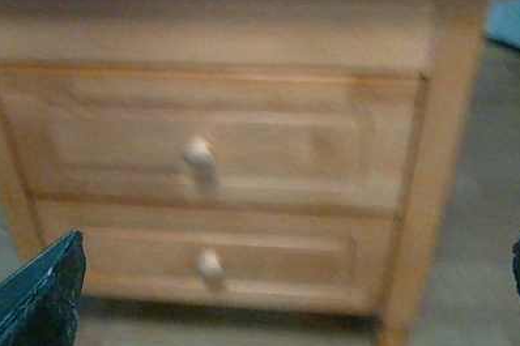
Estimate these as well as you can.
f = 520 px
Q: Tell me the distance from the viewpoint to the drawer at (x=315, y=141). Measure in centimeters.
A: 47.2 centimeters
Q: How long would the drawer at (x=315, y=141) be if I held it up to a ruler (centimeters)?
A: 37.6 centimeters
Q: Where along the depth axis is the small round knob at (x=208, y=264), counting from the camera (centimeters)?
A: 55.4 centimeters
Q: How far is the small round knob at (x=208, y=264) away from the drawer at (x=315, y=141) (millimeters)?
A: 187 millimeters
